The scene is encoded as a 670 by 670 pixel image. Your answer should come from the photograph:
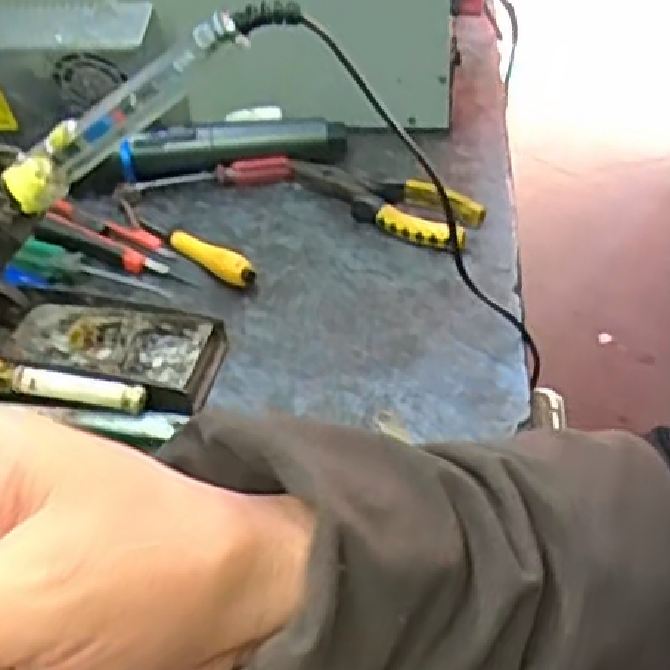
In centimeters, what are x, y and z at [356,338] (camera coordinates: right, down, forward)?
(1.3, 0.2, 57.2)

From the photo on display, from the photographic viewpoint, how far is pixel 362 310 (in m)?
0.594

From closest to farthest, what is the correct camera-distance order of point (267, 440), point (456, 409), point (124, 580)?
point (124, 580), point (267, 440), point (456, 409)

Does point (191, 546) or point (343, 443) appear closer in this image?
point (191, 546)

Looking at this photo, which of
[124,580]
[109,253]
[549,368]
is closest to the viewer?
[124,580]

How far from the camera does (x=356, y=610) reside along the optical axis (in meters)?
0.272

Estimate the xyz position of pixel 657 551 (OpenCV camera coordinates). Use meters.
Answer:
(0.122, 0.082, 0.352)

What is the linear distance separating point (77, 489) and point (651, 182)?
7.106ft

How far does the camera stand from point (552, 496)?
1.138 ft

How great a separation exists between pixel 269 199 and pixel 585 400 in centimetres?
115.1

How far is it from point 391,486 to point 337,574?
47 millimetres

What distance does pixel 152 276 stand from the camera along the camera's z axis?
632 millimetres

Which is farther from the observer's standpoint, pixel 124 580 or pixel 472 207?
pixel 472 207

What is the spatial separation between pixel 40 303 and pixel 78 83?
0.210 meters

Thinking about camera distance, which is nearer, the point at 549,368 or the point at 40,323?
the point at 40,323

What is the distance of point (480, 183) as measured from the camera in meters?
0.709

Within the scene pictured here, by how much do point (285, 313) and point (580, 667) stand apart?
31.6cm

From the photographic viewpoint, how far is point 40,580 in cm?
23.6

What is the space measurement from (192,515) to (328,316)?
33.0 cm

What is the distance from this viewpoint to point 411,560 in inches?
11.44

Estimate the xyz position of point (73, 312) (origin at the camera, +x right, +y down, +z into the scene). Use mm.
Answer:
(-158, -14, 577)

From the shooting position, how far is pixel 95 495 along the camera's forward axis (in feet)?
0.842

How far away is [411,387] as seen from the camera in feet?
1.749
